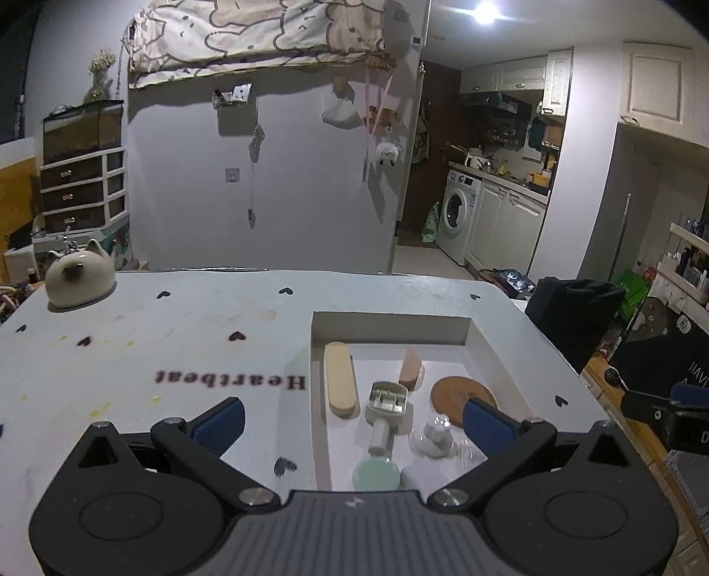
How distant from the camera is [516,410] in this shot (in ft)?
1.308

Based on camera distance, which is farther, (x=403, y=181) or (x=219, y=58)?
(x=403, y=181)

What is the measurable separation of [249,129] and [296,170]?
247mm

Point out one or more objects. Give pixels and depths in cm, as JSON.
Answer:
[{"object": "mint disc", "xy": [376, 474], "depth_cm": 31.9}, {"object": "shallow white box", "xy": [390, 330], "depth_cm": 53.8}, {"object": "small wooden wedge", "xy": [410, 367], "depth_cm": 47.3}, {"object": "cat-shaped ceramic pot", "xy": [79, 277], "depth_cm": 49.5}, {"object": "white tabletop", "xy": [177, 336], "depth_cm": 49.3}]

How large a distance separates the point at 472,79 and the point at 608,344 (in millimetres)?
2690

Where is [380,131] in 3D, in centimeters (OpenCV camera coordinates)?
(10.2, -72.1, 108.8)

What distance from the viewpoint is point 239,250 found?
128.5 cm

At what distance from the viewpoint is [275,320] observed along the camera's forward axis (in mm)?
568

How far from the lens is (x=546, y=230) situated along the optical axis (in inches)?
68.91

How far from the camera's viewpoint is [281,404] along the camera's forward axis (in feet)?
1.346

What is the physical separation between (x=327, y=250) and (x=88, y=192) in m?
1.004

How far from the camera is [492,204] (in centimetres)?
234.5

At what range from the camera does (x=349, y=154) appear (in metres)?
1.136

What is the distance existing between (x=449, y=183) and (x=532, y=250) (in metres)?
1.407

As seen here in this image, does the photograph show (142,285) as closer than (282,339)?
No

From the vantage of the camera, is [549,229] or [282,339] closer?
[282,339]

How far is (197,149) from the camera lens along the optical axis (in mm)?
1033

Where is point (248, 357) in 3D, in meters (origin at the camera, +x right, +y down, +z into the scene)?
(-0.157, 0.051, 0.476)
